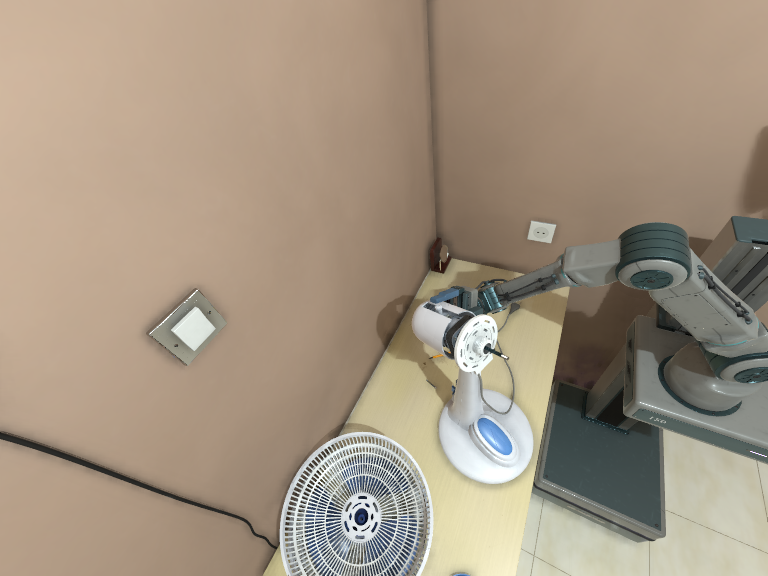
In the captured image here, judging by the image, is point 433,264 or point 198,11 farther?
point 433,264

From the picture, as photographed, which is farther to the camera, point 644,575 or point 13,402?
point 644,575

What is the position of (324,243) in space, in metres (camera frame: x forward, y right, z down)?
(0.718, -0.133, -0.099)

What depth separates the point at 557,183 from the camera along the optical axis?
1032 millimetres

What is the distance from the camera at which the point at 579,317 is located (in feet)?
4.573

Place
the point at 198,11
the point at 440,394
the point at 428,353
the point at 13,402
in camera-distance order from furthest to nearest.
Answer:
the point at 428,353
the point at 440,394
the point at 198,11
the point at 13,402

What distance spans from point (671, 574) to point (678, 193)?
4.794 ft

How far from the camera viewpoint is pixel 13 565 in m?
0.358

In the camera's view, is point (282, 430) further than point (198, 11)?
Yes

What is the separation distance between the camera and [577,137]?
91.6 centimetres

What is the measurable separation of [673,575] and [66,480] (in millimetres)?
1957

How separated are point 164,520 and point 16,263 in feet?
1.498

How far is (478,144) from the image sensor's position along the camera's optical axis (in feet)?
3.471

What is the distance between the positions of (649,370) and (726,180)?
0.531 meters

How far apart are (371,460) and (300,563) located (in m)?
0.274

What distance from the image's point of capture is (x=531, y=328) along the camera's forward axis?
1161 mm

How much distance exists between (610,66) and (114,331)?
44.30 inches

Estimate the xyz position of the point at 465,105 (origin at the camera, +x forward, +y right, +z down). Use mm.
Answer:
(990, 251, -563)

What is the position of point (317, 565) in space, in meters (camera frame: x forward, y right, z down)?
(0.778, -0.161, 0.672)

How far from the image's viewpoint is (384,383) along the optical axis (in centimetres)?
110.6

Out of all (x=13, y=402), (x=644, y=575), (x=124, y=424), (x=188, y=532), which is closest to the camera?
(x=13, y=402)

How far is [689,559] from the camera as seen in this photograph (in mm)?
1276

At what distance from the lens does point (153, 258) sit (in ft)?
1.338
